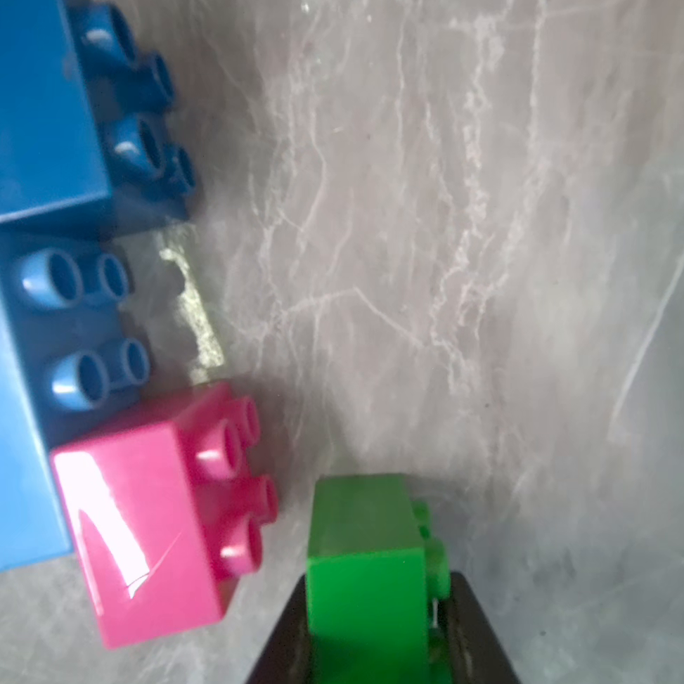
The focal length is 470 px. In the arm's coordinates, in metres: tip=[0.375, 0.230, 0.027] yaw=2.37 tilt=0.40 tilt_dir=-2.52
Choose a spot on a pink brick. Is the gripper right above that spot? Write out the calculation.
Pink brick: pixel (170, 509)
Going straight down, the gripper lands at: (386, 598)
Offset right in the picture ~ -0.036 m
Offset up in the picture ~ 0.025 m
Picture right, in the arm's axes = (cos(yaw), sin(yaw)) = (cos(2.37), sin(2.37)) = (-0.717, 0.697)
Picture up, in the arm's axes = (-sin(yaw), cos(yaw)) = (-0.697, -0.717)
Move = offset right * picture right + offset up * picture up = -0.036 * (-0.717, 0.697) + 0.025 * (-0.697, -0.717) = (0.008, -0.043) m
Target = tip + move = (0.375, 0.230) + (0.008, -0.043) = (0.383, 0.187) m
Length of the move = sqrt(0.008**2 + (-0.043)**2) = 0.044 m
Lined up (within 0.02 m)? 0.044 >= 0.02, so no
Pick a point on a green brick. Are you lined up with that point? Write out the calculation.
Green brick: pixel (377, 573)
Going straight down, the gripper lands at: (386, 598)
Offset right in the picture ~ -0.003 m
Offset up in the picture ~ 0.015 m
Picture right, in the arm's axes = (cos(yaw), sin(yaw)) = (cos(2.37), sin(2.37)) = (-0.717, 0.697)
Picture up, in the arm's axes = (-sin(yaw), cos(yaw)) = (-0.697, -0.717)
Move = offset right * picture right + offset up * picture up = -0.003 * (-0.717, 0.697) + 0.015 * (-0.697, -0.717) = (-0.008, -0.013) m
Target = tip + move = (0.375, 0.230) + (-0.008, -0.013) = (0.367, 0.217) m
Length of the move = sqrt((-0.008)**2 + (-0.013)**2) = 0.015 m
Lined up (within 0.02 m)? 0.015 < 0.02, so yes
